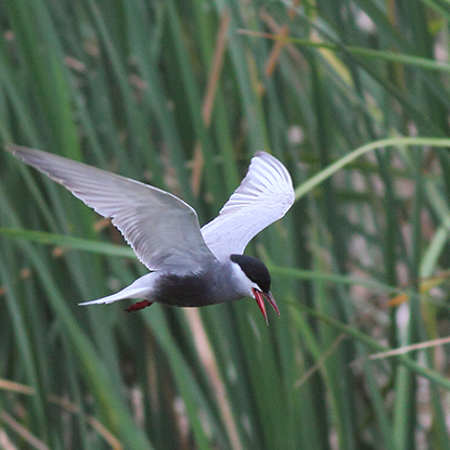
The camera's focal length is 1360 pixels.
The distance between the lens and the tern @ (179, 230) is 1.59 m.
